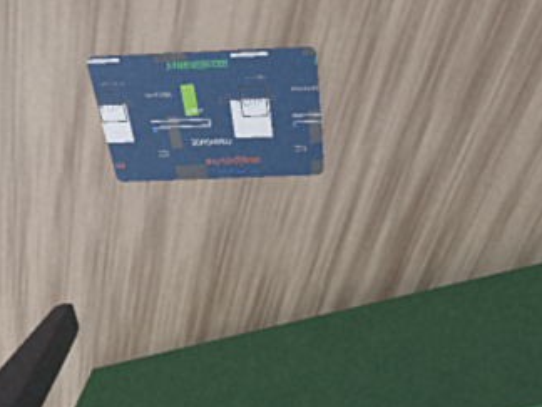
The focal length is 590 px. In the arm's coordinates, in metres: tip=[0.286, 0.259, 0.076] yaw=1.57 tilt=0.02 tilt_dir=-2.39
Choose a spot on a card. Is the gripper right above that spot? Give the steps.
Card: at (211, 114)
Spot straight below the gripper: (337, 101)
Gap right in the picture: about -0.049 m
Gap up in the picture: about -0.005 m
Picture right, in the arm's axes = (cos(yaw), sin(yaw)) = (cos(1.57), sin(1.57)) = (0.001, 1.000)
Picture up, in the arm's axes = (-sin(yaw), cos(yaw)) = (-1.000, 0.001)
Move = gap right * picture right + gap up * picture up = -0.049 * (0.001, 1.000) + (-0.005) * (-1.000, 0.001) = (0.005, -0.049) m
Target = tip + move = (0.286, 0.259) + (0.005, -0.049) = (0.291, 0.210) m
Length of the move = sqrt(0.005^2 + (-0.049)^2) = 0.049 m
Lined up (within 0.02 m)? 0.049 >= 0.02, so no
